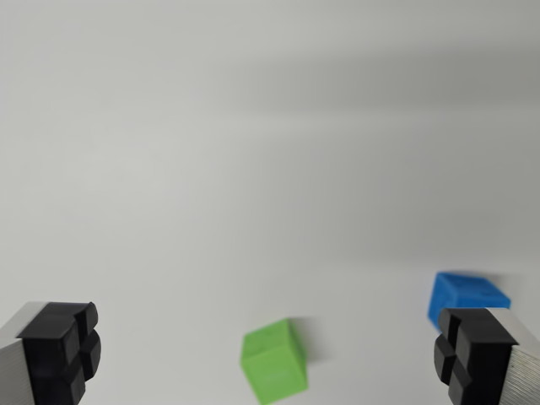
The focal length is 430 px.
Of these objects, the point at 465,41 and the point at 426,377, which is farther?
the point at 426,377

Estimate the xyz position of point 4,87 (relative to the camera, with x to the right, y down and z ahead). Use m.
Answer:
(-0.264, -0.114, 0.417)

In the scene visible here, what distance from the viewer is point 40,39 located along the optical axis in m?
0.405

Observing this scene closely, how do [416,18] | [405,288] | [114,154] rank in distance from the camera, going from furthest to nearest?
[405,288]
[114,154]
[416,18]

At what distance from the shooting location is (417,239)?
44.7cm

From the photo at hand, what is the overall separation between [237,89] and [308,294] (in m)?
0.228

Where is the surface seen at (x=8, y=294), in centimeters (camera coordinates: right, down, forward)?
(-29.3, 9.9, 47.0)

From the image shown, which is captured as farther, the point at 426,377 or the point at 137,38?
the point at 426,377

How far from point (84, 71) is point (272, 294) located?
11.55 inches

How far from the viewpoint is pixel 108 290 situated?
46.8 centimetres

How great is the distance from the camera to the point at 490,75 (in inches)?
16.00

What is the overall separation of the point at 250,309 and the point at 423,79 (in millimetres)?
296

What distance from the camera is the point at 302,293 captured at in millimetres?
466

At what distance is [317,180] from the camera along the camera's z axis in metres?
0.434

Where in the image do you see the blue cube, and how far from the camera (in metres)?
(464, 294), 0.412 metres

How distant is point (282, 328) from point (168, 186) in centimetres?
19.3

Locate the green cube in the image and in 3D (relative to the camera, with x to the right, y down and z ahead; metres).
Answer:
(275, 361), at (-0.001, 0.158, 0.431)

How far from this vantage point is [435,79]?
40.8 cm

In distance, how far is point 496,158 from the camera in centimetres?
42.5
